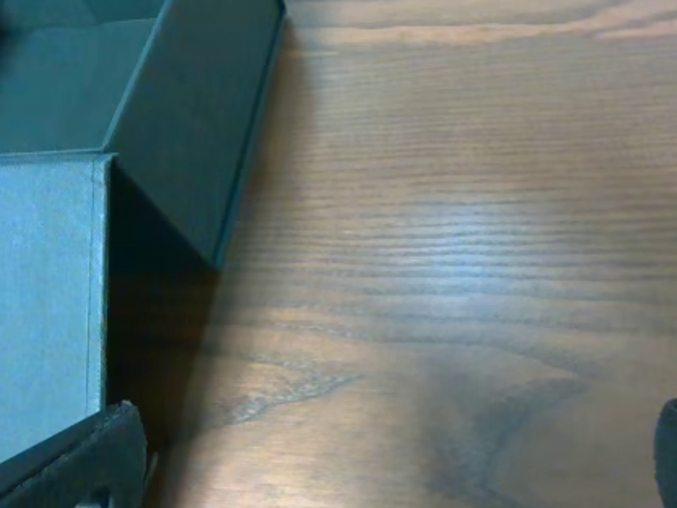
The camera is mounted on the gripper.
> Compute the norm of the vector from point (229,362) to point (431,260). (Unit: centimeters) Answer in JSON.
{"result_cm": 8.8}
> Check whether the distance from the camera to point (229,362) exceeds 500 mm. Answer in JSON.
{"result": false}
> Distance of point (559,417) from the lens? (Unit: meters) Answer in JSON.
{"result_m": 0.171}
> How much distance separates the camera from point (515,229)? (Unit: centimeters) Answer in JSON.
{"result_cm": 21.1}
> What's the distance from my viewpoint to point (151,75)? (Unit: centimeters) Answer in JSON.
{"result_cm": 19.1}
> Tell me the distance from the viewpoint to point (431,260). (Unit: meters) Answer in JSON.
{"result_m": 0.211}
